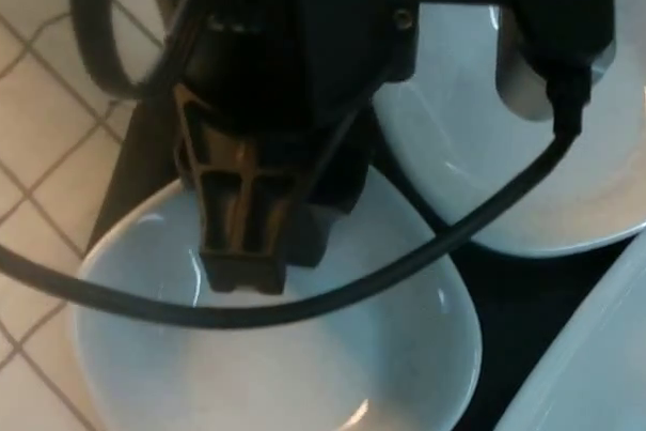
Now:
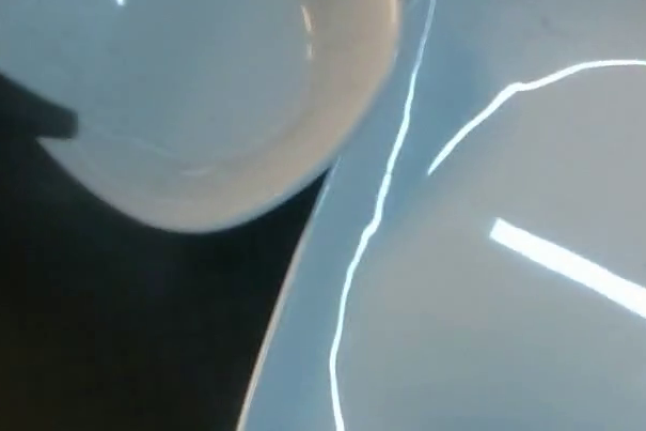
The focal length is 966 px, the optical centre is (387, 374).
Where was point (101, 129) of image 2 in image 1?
[425, 150]
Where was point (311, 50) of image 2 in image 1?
[632, 135]
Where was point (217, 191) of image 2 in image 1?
[520, 229]
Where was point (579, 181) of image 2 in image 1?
out of view
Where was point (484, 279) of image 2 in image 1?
out of view
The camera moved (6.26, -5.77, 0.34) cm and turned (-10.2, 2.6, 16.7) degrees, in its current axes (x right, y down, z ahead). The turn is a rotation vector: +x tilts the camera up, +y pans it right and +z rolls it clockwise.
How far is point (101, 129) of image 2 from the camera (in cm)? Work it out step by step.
In image 1: (425, 150)
Lens distortion: small
With the camera's turn undone = (425, 150) rotated by (10.2, -2.6, -16.7) degrees = (287, -34)
Shift in x = 287 - 101 = 186 px
Pixels from centre = 287 - 387 = -100 px
Depth = (focal length × move right - pixels from centre × move ahead) / shift = (966 × 6.26 - (-100) × 0.34) / 186 = (6047.16 - (-34)) / 186 = 6081.16 / 186 = 32.7 cm
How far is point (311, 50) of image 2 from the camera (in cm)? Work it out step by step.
In image 1: (632, 135)
Lens distortion: small
With the camera's turn undone = (632, 135) rotated by (10.2, -2.6, -16.7) degrees = (492, -112)
Shift in x = 492 - 311 = 181 px
Pixels from centre = 492 - 387 = 105 px
Depth = (focal length × move right - pixels from centre × move ahead) / shift = (966 × 6.26 - 105 × 0.34) / 181 = (6047.16 - 35.7) / 181 = 6011.46 / 181 = 33.2 cm
